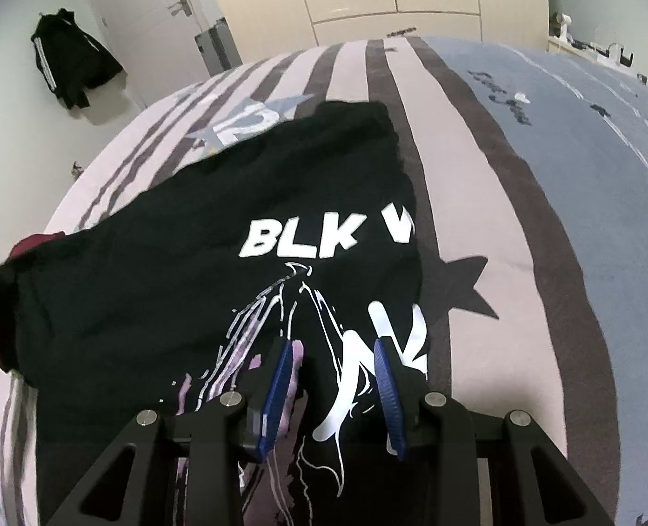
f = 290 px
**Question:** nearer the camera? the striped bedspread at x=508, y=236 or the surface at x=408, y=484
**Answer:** The surface at x=408, y=484.

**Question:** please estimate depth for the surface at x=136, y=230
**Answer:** 22.6 cm.

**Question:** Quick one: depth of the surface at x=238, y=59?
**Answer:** 117.5 cm.

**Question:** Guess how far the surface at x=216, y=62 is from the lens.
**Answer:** 122.2 cm.

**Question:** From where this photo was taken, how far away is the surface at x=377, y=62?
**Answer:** 44.4 cm.

